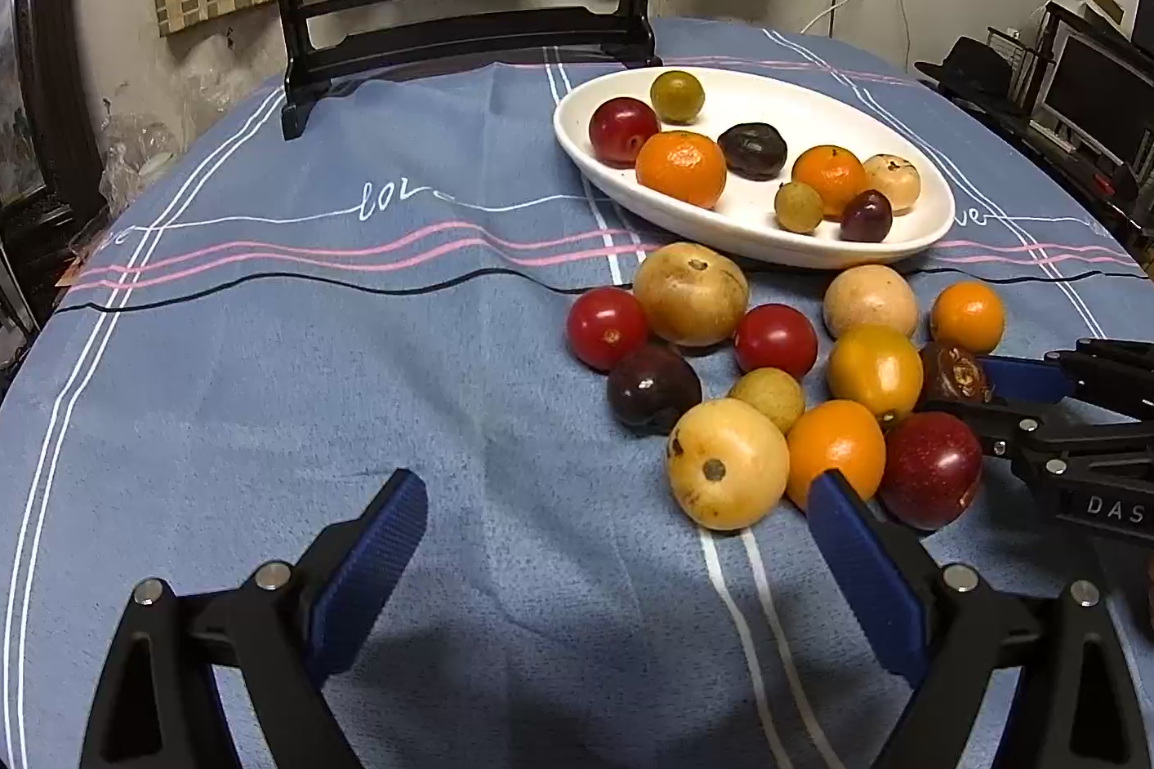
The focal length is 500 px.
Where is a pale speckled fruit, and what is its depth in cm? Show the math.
Position in the image: (726, 457)
Opposite edges: (681, 508), (768, 420)
Apparent span = √((768 − 681)² + (508 − 420)²) = 124 px
Physical span ≈ 3.5 cm
Depth = focal length × physical span / apparent span = 500 × 3.5 / 124 = 14.1 cm
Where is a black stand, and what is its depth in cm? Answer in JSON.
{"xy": [621, 33], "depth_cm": 44.9}
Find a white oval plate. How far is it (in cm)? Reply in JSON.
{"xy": [808, 118], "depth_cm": 35.6}
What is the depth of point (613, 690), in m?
0.107
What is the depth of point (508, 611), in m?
0.121
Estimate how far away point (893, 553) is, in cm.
7.4
